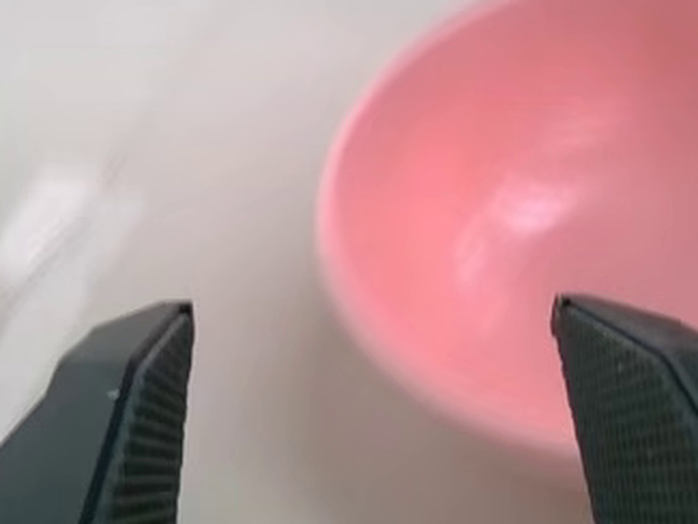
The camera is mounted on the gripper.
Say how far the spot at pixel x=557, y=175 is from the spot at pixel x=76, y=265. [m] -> 0.164 metres.
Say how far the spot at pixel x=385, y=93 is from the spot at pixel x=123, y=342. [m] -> 0.155 metres.
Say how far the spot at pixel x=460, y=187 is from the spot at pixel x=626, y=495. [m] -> 0.156 metres.
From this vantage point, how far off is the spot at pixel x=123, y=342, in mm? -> 83 millimetres.
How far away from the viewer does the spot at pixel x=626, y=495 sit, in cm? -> 8.3 centimetres.
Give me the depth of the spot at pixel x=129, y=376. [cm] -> 7.5 centimetres.
